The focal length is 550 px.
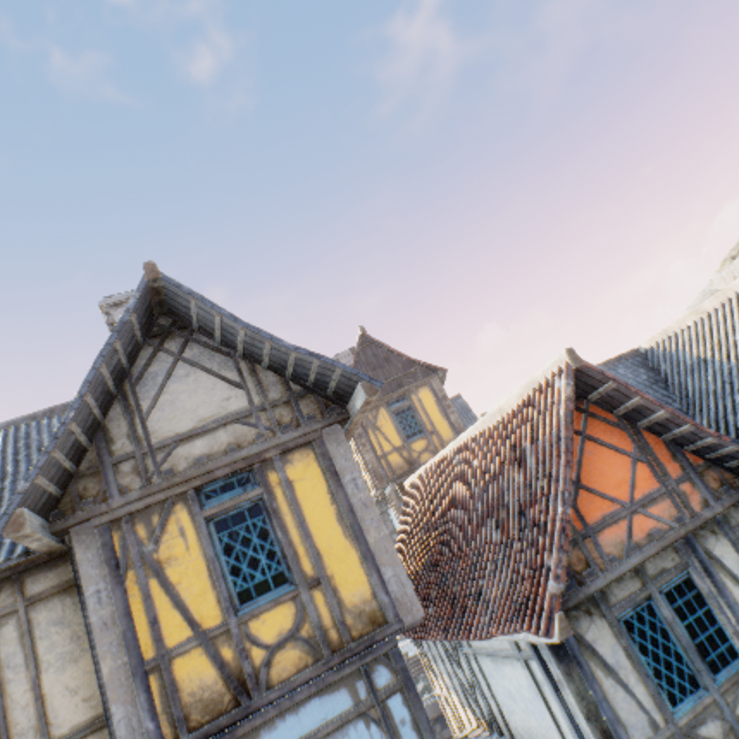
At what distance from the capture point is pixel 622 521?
28.1ft

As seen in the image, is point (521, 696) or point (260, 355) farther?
point (521, 696)

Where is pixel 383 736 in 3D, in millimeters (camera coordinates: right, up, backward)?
(145, -4547, -7453)

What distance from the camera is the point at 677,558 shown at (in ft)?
29.9

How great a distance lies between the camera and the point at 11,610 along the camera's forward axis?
7790 millimetres

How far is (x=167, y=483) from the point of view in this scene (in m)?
7.97

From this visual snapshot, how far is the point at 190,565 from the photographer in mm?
7734

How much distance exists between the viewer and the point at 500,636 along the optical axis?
8378 mm

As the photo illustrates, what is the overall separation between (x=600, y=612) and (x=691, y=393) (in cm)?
500

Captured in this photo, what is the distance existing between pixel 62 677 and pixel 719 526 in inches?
395

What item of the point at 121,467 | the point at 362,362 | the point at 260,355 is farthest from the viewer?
the point at 362,362

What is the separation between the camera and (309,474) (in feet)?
28.2

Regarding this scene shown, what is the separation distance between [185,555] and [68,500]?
5.83 feet

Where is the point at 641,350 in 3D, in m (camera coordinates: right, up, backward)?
(6.33, 0.50, -13.14)

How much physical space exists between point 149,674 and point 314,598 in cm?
220

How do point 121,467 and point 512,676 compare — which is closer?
point 121,467

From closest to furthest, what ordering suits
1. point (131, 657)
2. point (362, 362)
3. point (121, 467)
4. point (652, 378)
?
point (131, 657) < point (121, 467) < point (652, 378) < point (362, 362)

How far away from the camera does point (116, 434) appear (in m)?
8.11

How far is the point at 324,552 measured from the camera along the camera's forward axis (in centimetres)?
821

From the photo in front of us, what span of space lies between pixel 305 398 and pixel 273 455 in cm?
106

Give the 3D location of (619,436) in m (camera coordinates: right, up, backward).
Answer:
(3.98, -1.03, -9.15)

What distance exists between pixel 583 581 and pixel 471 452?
4.06 meters

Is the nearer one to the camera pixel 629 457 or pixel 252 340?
pixel 252 340
